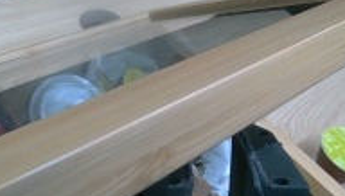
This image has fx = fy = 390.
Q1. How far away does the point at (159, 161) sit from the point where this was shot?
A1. 7.7 centimeters.

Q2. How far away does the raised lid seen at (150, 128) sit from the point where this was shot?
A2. 7.5 centimeters.

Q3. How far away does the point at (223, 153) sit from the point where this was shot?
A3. 26.3 centimeters.

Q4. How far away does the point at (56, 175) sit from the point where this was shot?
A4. 6.5 centimeters.

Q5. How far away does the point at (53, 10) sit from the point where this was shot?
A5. 44.5 centimeters.

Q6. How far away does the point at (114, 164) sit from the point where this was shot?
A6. 7.1 centimeters.

